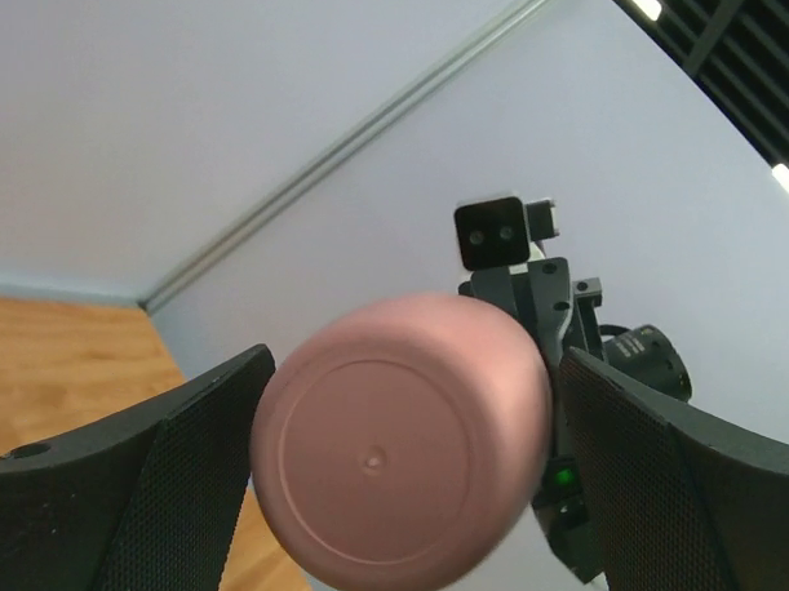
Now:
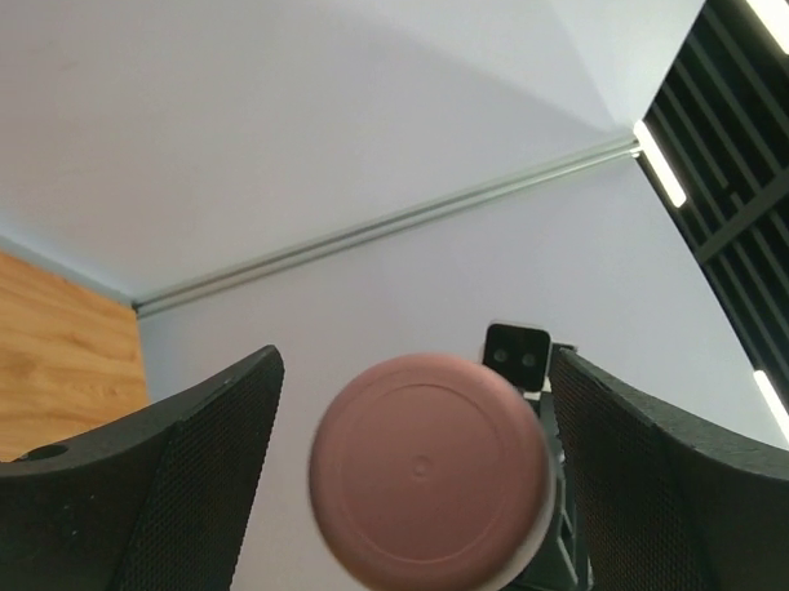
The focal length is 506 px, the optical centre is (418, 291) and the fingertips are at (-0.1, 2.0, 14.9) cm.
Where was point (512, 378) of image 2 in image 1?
[492, 259]
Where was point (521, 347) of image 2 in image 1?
[495, 223]
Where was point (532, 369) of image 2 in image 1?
[512, 241]
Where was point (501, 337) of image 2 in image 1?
[472, 218]
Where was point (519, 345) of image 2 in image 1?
[493, 220]
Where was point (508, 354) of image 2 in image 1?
[483, 234]
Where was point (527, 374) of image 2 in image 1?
[508, 250]
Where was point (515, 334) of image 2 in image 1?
[485, 211]
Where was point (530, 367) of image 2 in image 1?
[509, 239]
